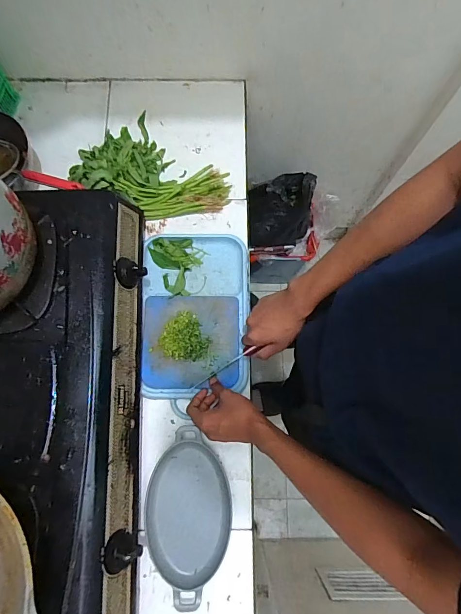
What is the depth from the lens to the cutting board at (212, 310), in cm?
68.6
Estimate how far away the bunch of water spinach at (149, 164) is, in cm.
73.5
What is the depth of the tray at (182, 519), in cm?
61.0
